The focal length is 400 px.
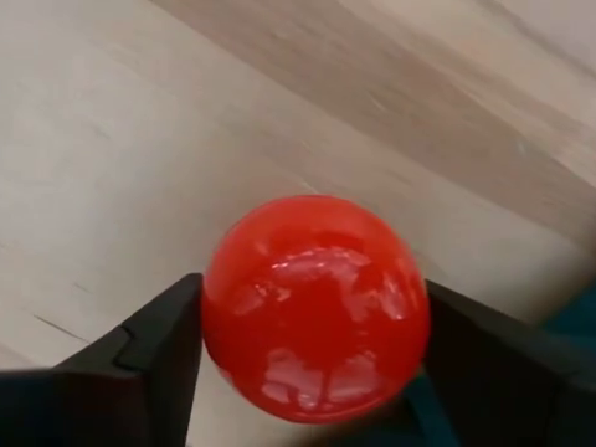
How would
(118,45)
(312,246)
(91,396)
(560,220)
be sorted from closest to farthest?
(91,396) < (312,246) < (118,45) < (560,220)

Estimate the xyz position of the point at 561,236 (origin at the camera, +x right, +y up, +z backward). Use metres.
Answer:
(0.085, -0.004, -0.135)

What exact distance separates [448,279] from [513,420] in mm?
63

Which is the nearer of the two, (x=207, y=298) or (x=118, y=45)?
(x=207, y=298)

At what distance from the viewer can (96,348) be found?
64 millimetres

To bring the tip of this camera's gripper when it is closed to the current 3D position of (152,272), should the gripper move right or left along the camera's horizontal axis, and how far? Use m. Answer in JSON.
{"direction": "left", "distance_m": 0.048}

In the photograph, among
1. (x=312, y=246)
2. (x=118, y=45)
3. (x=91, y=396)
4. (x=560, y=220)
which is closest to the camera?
(x=91, y=396)

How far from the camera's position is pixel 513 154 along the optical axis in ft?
0.423

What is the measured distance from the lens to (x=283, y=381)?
0.082 metres

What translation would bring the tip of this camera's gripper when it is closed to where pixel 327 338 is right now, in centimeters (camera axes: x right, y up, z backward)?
(0.3, -0.4, 2.8)

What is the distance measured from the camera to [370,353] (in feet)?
0.270

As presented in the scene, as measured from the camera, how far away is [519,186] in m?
0.131

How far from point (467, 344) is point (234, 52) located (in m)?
0.095

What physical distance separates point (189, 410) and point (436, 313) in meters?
0.060

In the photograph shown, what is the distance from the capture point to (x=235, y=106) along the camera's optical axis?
11.7cm

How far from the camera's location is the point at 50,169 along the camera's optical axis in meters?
0.113

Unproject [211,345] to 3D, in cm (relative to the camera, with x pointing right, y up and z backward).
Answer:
(-1.9, -2.7, -8.6)

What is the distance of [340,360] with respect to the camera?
0.082 m

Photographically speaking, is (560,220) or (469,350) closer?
(469,350)

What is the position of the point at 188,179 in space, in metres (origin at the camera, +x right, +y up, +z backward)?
(-0.033, 0.013, -0.118)

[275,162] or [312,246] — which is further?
[275,162]

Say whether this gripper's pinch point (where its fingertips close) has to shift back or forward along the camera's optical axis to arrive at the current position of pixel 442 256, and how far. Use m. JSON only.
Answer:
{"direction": "forward", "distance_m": 0.022}

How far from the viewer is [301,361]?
0.081 meters

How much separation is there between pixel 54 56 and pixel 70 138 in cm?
2.3

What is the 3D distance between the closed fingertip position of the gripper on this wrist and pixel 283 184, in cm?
3.4

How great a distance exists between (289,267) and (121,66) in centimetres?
7.8
